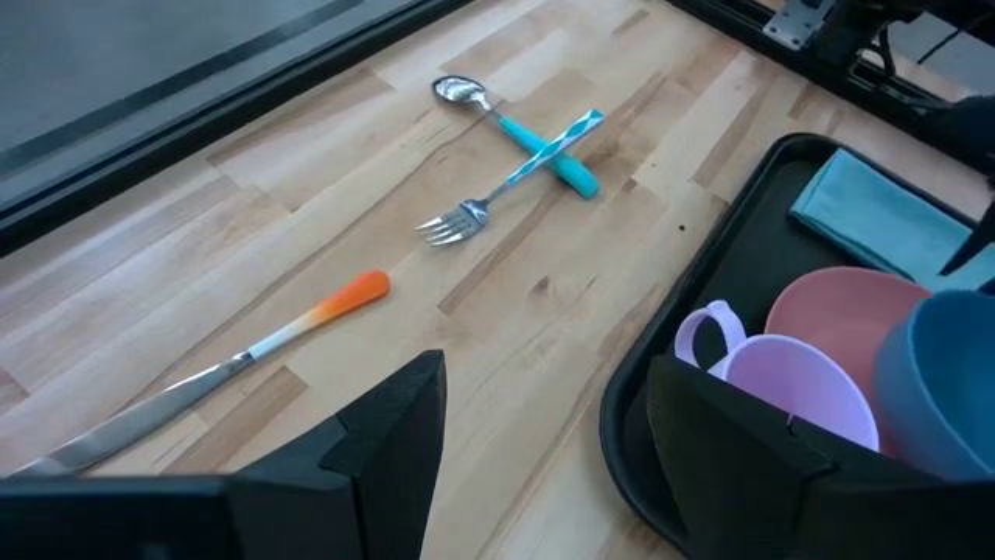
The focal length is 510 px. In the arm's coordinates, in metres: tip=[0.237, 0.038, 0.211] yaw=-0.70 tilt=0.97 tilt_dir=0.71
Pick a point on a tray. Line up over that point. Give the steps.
Tray: at (630, 423)
Spot straight below the gripper: (435, 532)
Gap right in the picture ≈ 0.124 m
Gap up in the picture ≈ 0.069 m
Picture right, in the arm's axes = (cos(yaw), sin(yaw)) = (cos(-0.70), sin(-0.70)) = (0.765, -0.644)
Picture up, in the arm's axes = (-sin(yaw), cos(yaw)) = (0.644, 0.765)
Move = gap right · picture right + gap up · picture up = 0.124 · (0.765, -0.644) + 0.069 · (0.644, 0.765) = (0.139, -0.027) m
New position = tip + move = (0.237, 0.038) + (0.139, -0.027) = (0.376, 0.011) m
Length of the move = √(0.139² + (-0.027)²) = 0.142 m
Already lined up (within 0.02 m)? 0.142 ≥ 0.02, so no
